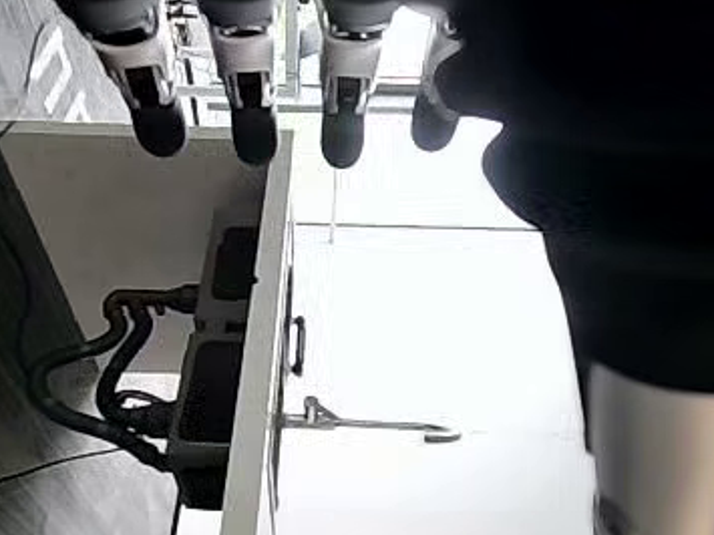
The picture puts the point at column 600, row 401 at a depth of 7 cm.
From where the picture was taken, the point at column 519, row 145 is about 6 cm away.
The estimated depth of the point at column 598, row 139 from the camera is 6 cm.
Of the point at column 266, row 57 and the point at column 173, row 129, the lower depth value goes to the point at column 266, row 57.
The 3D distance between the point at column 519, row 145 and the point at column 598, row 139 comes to 1 cm.
